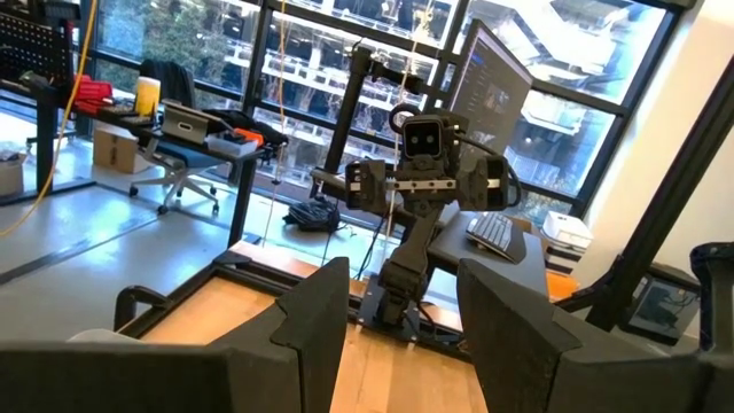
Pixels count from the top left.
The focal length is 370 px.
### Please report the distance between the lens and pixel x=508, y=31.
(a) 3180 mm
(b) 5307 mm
(a)

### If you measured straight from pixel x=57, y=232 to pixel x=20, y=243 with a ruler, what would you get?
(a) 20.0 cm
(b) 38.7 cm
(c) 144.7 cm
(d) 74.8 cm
(a)

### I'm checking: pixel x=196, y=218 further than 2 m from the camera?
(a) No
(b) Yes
(b)

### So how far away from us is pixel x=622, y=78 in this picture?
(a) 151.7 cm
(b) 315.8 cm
(b)

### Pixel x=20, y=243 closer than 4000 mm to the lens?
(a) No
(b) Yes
(b)

